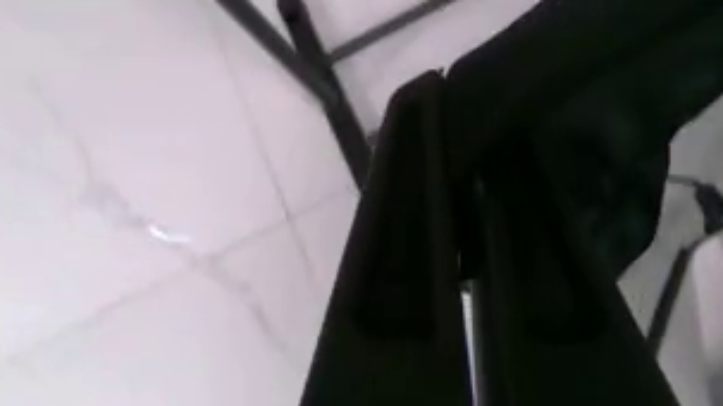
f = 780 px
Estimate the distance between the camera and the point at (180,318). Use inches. 44
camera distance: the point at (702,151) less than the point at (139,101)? Yep
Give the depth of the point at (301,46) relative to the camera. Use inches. 45
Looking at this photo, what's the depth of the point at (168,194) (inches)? 45
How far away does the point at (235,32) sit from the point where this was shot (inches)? 46
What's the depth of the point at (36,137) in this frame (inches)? 48
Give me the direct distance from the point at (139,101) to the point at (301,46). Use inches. 11
